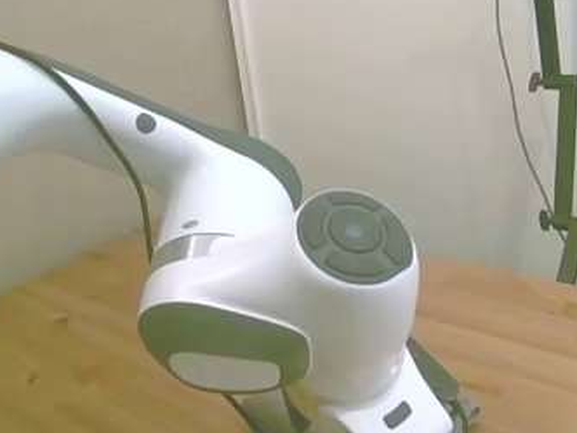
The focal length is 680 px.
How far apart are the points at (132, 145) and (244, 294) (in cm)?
13.5
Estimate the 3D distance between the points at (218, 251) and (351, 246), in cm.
8.7
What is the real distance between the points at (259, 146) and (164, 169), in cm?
7.1
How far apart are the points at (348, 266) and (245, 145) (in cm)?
14.7
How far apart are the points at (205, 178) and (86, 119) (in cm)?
9.0
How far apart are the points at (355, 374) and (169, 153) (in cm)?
19.4
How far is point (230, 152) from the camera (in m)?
0.49
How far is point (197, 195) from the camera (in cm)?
46.7
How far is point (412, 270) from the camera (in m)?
0.41
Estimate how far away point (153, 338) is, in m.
0.42
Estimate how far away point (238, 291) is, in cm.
40.5
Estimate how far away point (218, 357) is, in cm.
41.0
